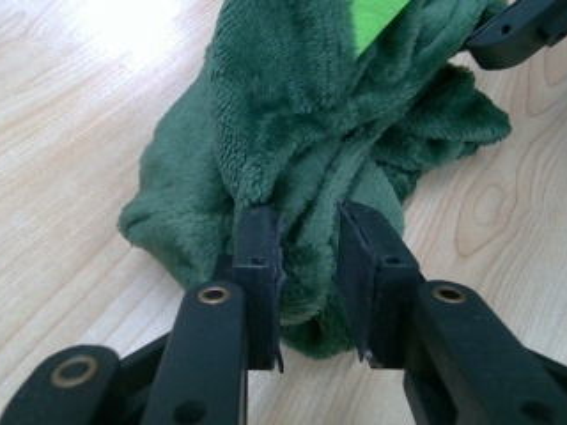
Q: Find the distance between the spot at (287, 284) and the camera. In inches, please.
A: about 4 in
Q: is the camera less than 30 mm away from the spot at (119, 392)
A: no
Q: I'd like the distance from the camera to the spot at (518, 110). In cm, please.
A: about 21 cm
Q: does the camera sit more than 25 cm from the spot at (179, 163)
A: no
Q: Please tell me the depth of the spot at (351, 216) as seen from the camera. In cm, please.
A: about 9 cm
